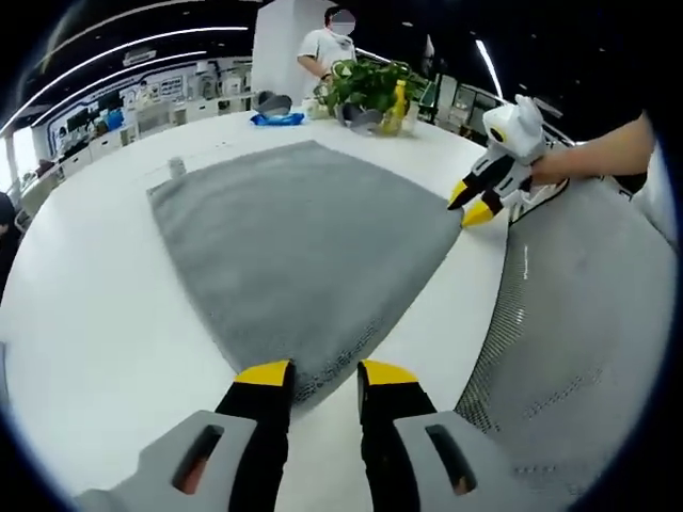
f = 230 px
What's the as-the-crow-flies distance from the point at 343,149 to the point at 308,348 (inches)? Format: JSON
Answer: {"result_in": 17.1}
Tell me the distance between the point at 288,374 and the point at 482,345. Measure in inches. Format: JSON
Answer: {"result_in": 6.1}
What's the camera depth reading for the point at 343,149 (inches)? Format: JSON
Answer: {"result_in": 17.8}
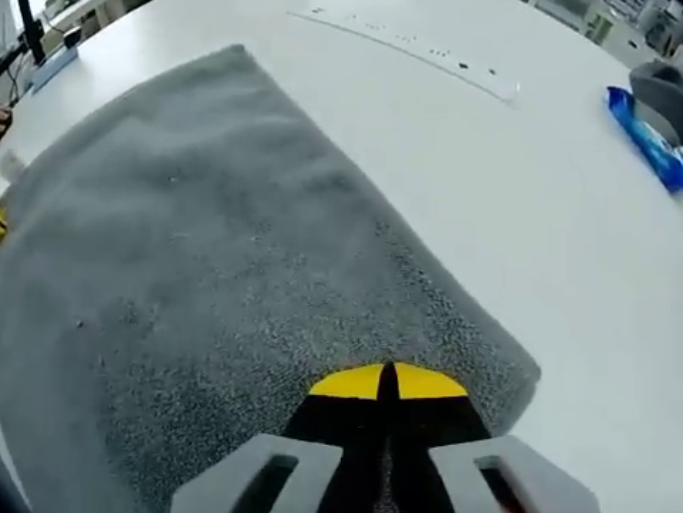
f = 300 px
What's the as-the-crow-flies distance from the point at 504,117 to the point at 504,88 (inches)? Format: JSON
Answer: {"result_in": 2.1}
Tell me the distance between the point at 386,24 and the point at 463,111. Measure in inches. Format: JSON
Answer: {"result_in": 6.9}
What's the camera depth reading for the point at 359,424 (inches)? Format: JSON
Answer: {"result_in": 2.9}
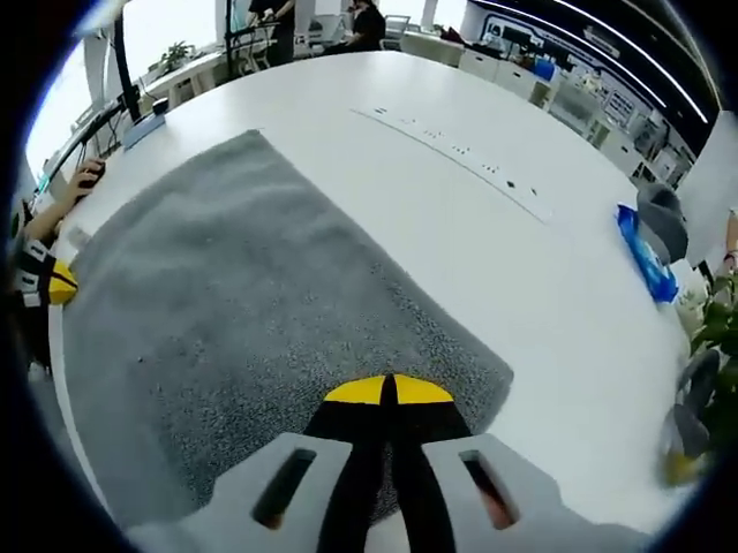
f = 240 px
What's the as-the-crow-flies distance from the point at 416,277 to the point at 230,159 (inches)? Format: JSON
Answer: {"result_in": 8.4}
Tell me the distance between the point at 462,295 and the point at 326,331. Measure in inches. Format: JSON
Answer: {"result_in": 3.5}
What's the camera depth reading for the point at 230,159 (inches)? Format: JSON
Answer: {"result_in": 7.6}
